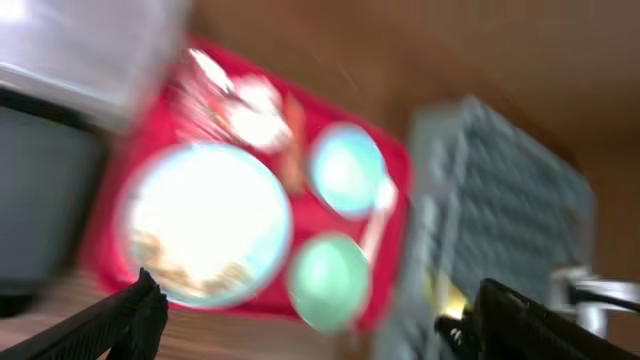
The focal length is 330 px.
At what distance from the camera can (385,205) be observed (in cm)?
51.9

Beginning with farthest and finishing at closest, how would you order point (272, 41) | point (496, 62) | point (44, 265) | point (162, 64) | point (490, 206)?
point (496, 62) > point (490, 206) > point (272, 41) > point (162, 64) > point (44, 265)

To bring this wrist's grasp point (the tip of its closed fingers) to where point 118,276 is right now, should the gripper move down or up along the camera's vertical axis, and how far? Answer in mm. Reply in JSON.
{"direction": "down", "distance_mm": 64}

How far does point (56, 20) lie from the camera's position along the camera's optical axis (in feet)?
1.047

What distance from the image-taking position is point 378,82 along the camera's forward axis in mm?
541

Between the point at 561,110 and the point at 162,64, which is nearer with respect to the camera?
the point at 162,64

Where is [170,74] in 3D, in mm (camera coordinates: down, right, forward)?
(-119, -169, 362)

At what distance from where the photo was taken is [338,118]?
0.483 meters

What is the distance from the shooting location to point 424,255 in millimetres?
492

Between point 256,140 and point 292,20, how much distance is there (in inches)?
7.63

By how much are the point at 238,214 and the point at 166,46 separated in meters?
0.207

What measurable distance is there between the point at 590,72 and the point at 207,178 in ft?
2.419

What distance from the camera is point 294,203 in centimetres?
44.3

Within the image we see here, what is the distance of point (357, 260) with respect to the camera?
1.497 feet

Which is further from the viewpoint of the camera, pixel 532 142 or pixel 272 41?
pixel 532 142

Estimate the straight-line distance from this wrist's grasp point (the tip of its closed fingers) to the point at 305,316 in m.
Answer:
0.343

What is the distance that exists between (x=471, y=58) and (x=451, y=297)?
0.485 meters

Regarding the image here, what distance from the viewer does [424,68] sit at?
604mm

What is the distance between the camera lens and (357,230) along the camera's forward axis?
49.6 centimetres

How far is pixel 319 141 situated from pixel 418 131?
0.202m

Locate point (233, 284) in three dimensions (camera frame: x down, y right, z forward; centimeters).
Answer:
(12.3, -10.4, 38.3)

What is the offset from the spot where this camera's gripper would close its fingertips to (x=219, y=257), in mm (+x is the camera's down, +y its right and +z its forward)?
(56, -118, 285)

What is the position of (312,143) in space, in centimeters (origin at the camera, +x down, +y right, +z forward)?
(-5.3, -1.2, 46.3)

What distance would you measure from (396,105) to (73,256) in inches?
19.28

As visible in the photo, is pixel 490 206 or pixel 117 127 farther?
pixel 490 206

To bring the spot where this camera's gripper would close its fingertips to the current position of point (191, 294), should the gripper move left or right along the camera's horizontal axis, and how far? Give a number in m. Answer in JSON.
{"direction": "left", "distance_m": 0.142}

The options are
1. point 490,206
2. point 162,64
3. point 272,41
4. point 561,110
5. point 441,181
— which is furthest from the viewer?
point 561,110
